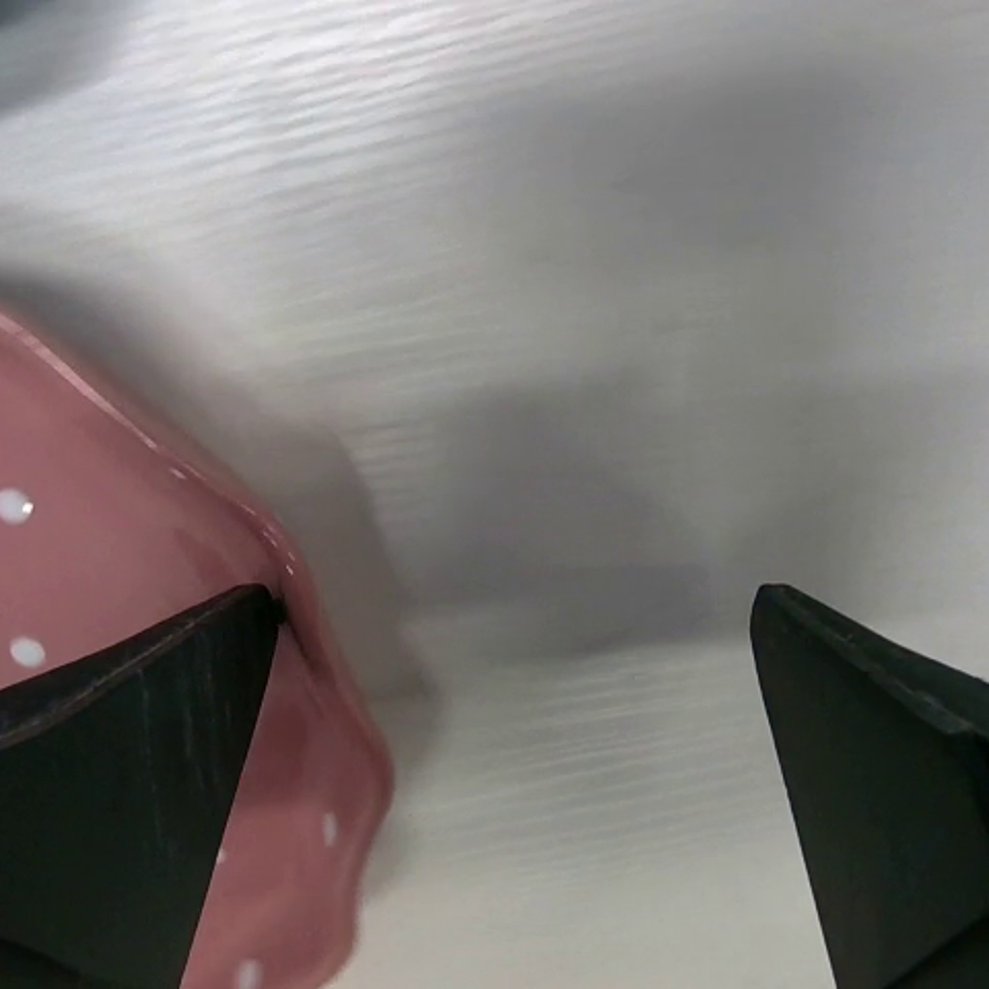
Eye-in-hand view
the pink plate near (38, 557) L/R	left
